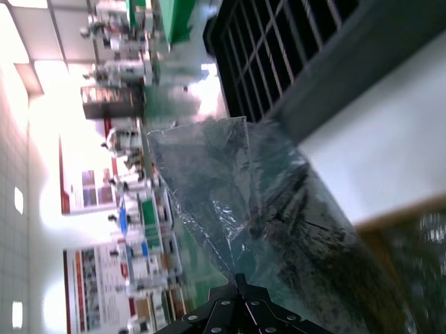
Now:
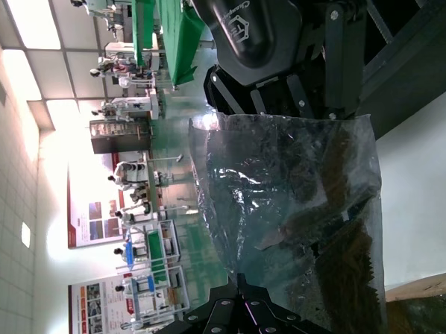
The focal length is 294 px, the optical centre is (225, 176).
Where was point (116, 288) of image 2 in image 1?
[111, 254]
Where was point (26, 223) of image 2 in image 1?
[18, 188]
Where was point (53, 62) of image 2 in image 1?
[40, 21]
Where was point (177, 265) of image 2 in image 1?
[171, 232]
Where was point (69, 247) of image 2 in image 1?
[63, 213]
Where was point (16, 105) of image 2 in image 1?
[2, 67]
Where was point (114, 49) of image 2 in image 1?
[105, 8]
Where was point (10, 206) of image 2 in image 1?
[2, 171]
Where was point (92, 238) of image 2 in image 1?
[85, 205]
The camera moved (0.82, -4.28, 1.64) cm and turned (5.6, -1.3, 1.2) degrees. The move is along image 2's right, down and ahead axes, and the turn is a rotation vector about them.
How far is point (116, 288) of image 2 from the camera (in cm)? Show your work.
In image 1: (111, 254)
Lens distortion: small
Corrected for the turn = (111, 254) rotated by (-5.6, 1.3, -1.2) degrees = (117, 287)
Shift in x = 117 - 116 = 1 px, too small to triangulate
Estimated depth ≈ 630.3 cm
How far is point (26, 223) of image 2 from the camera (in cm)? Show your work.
In image 1: (18, 188)
Lens distortion: small
Corrected for the turn = (18, 188) rotated by (-5.6, 1.3, -1.2) degrees = (27, 221)
Shift in y = 221 - 223 = -2 px, too small to triangulate
Estimated depth ≈ 621.9 cm
